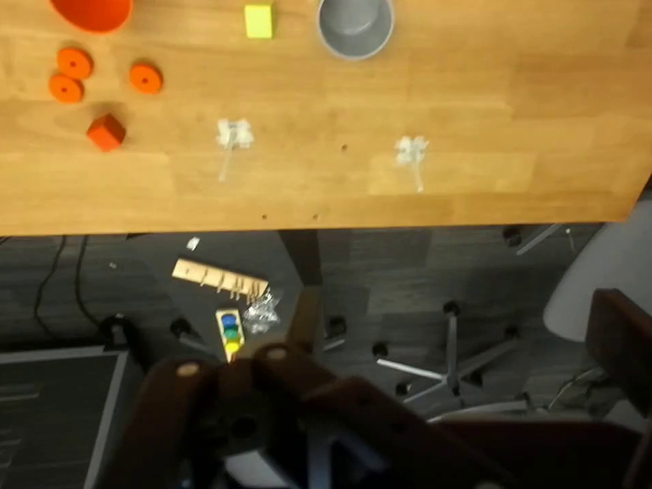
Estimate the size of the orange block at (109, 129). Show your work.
True size ~ 4.1 cm
Opposite edges: (95, 144), (118, 121)
Size in pixels = sqrt((118 - 95)**2 + (144 - 121)**2) = 33 px
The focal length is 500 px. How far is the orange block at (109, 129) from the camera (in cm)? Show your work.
Distance = focal length * true size / size in pixels = 500 * 4.1 / 33 = 62.1 cm
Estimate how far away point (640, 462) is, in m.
0.075
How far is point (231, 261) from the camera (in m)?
1.150
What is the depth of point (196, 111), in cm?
65.2
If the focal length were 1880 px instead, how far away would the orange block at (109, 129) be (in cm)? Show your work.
Distance = focal length * true size / size in pixels = 1880 * 4.1 / 33 = 233.6 cm
